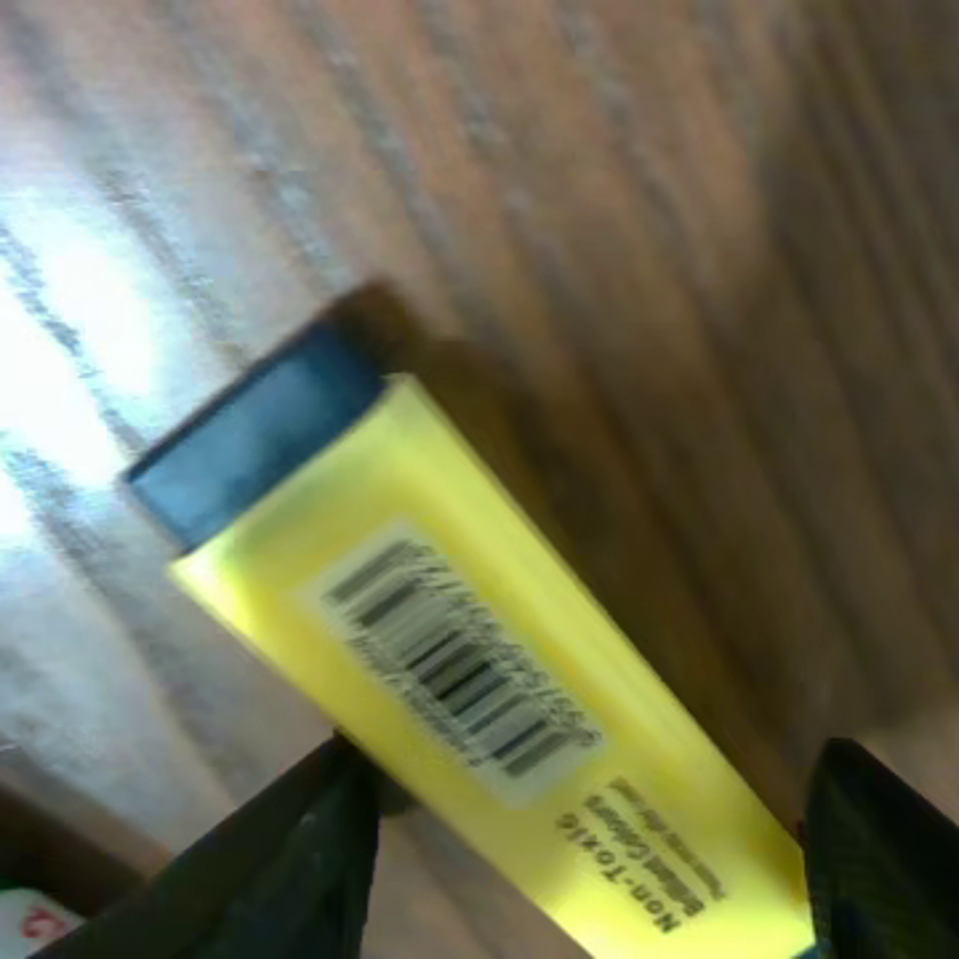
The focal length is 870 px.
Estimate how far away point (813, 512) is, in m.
0.095
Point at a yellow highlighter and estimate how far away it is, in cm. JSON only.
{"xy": [371, 563], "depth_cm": 7.4}
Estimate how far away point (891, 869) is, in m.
0.069
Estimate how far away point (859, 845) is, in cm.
7.6
